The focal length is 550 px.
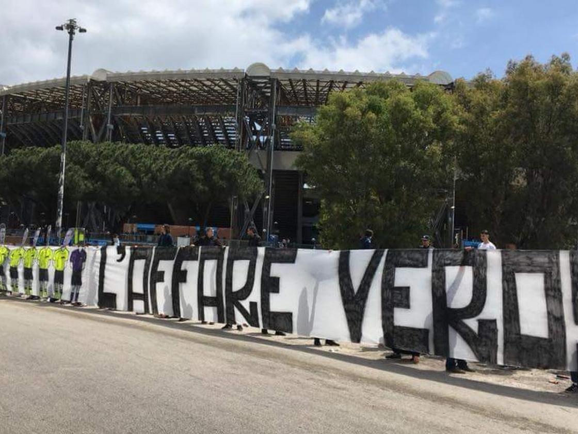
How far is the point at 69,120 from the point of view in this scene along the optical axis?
59.8 meters

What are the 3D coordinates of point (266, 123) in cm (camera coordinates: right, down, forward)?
(-201, -834, 4934)

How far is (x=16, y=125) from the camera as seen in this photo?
209ft

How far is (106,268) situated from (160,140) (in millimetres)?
49811

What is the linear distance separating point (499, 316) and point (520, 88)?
10993mm

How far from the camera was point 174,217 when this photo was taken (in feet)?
169

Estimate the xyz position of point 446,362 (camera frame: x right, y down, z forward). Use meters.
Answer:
(2.36, 2.19, 8.49)

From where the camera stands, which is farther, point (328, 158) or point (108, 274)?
point (328, 158)

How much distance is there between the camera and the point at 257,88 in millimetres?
48330

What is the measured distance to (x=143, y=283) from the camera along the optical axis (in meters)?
12.4

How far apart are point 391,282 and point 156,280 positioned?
18.7 ft

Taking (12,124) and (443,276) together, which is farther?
(12,124)

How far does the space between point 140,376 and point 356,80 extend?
41366mm

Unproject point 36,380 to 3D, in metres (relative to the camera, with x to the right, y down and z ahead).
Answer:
(-2.72, 1.76, 5.85)

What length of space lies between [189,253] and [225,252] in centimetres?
109

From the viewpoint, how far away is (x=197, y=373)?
6626mm

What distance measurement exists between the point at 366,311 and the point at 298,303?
1.38m

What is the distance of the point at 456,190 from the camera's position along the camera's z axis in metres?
19.3

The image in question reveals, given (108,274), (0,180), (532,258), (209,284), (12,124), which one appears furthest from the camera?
(12,124)

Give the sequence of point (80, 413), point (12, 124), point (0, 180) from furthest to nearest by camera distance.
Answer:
point (12, 124)
point (0, 180)
point (80, 413)

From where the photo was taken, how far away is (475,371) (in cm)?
846

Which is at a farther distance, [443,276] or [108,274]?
[108,274]

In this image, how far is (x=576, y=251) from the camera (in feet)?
23.9
